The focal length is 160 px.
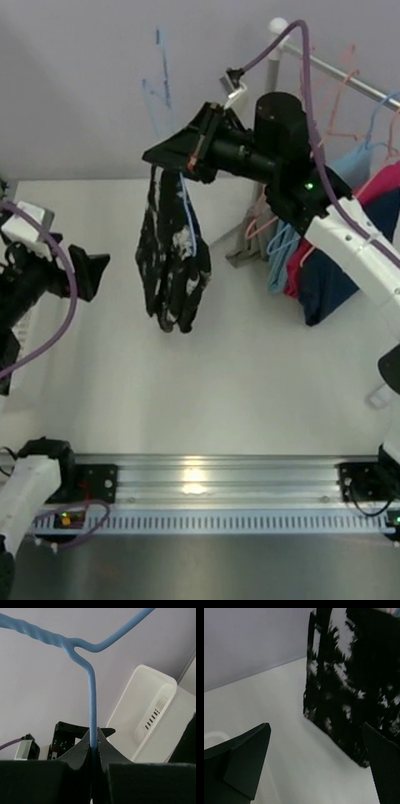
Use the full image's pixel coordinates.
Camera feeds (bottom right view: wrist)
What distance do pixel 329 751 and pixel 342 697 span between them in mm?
228

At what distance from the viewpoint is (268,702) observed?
0.58 meters

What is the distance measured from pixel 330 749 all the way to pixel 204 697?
495 millimetres

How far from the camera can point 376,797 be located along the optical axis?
0.39 metres

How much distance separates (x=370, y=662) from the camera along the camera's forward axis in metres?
0.22

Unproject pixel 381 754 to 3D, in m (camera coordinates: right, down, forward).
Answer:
(0.053, 0.033, 0.103)

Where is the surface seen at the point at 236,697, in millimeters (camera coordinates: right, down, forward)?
(-239, -32, 606)

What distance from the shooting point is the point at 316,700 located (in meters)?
0.37

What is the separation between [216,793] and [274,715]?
0.48 m

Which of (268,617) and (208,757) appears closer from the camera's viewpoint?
(208,757)

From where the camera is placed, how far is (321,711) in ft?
1.21

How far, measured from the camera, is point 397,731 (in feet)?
0.75

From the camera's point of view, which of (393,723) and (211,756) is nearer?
(211,756)

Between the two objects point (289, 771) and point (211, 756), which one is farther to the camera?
point (289, 771)

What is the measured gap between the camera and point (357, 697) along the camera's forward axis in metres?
0.27

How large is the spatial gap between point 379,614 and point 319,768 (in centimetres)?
38.8

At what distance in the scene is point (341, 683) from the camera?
0.29 meters
